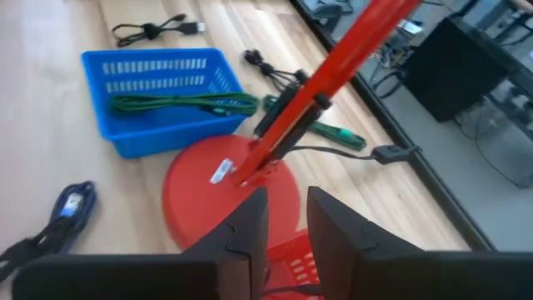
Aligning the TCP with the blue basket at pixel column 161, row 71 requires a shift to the left.
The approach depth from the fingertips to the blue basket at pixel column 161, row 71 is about 25.1 cm.
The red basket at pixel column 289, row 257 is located 18.9 cm from the end effector's fingertips.
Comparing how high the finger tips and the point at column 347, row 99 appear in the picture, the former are lower.
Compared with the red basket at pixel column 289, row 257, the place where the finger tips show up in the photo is higher.
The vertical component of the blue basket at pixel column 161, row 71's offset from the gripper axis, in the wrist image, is 3.1 cm up.
